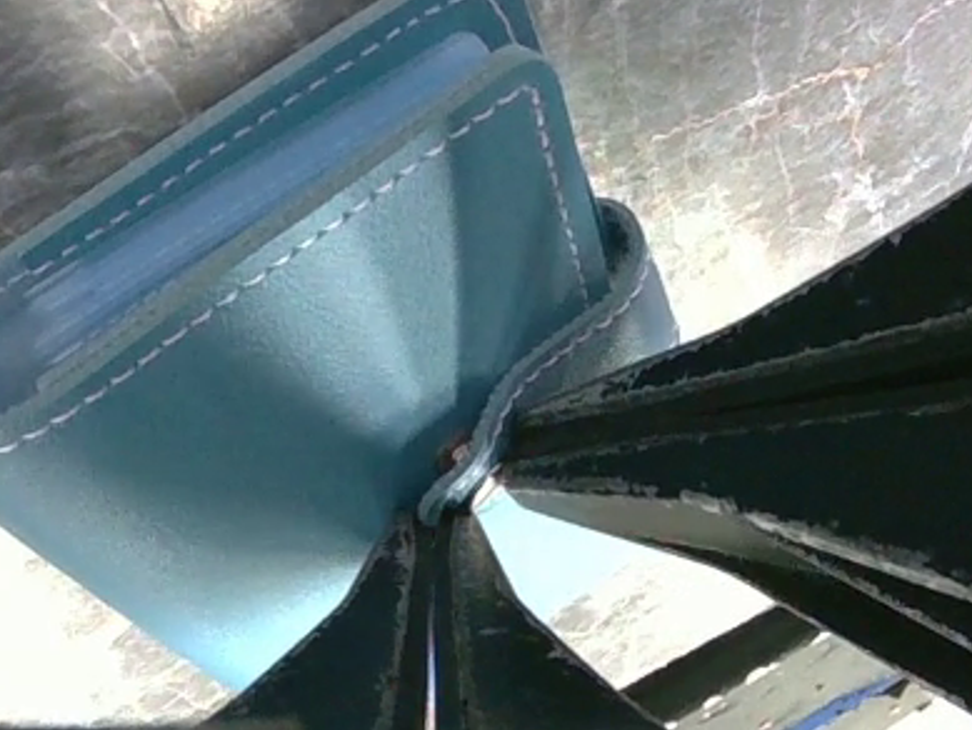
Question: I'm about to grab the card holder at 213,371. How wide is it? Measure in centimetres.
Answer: Approximately 7.3 cm

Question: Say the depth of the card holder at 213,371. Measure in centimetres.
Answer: Approximately 11.3 cm

